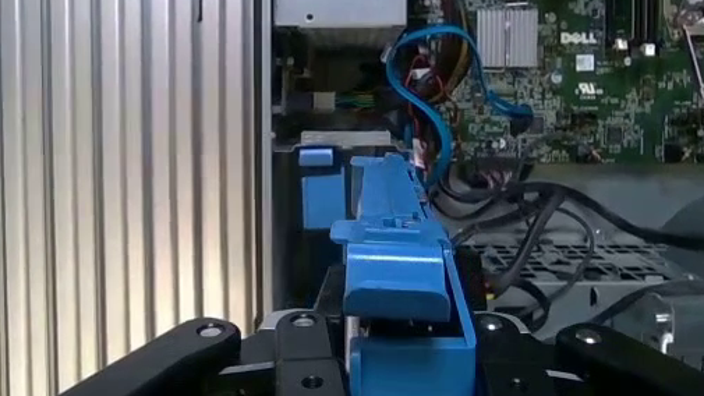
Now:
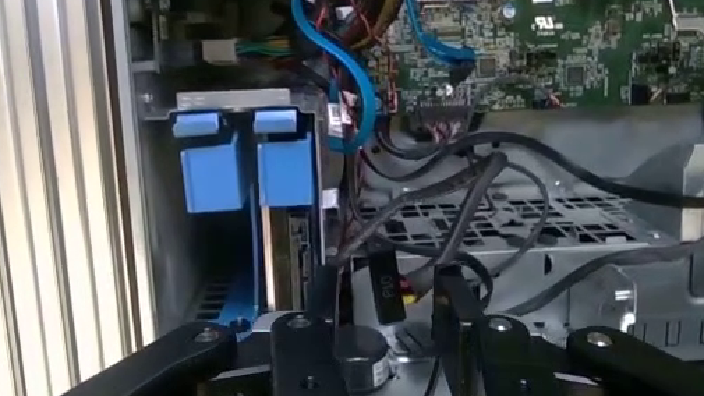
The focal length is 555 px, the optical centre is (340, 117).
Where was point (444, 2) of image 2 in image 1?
[499, 68]
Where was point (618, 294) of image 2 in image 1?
[658, 317]
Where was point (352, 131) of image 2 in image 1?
[423, 173]
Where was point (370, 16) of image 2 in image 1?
[443, 77]
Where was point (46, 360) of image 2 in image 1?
hidden
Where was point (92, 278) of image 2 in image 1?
[180, 297]
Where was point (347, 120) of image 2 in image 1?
[420, 164]
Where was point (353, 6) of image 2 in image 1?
[430, 68]
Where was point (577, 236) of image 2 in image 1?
[619, 274]
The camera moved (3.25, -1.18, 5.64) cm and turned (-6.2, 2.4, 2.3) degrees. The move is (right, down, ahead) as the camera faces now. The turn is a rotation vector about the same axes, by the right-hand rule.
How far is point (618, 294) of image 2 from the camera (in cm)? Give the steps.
In image 1: (658, 317)
Lens distortion: small
Without the rotation = (658, 317) rotated by (6.2, -2.4, -2.3) degrees = (625, 236)
Disparity in y = 236 - 294 = -58 px
Pixels from centre = 236 - 117 = 119 px
Depth = (focal length * move down - pixels from centre * move ahead) / disparity = (555 * (-1.18) - 119 * 5.64) / (-58) = (-654.9 - 671.16) / (-58) = -1326.06 / (-58) = 22.9 cm
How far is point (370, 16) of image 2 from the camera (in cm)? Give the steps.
In image 1: (443, 77)
Lens distortion: small
Without the rotation = (443, 77) rotated by (6.2, -2.4, -2.3) degrees = (417, 13)
Disparity in x = 417 - 370 = 47 px
Pixels from centre = 417 - 340 = 77 px
Depth = (focal length * move right - pixels from centre * move ahead) / disparity = (555 * 3.25 - 77 * 5.64) / 47 = (1803.75 - 434.28) / 47 = 1369.47 / 47 = 29.1 cm
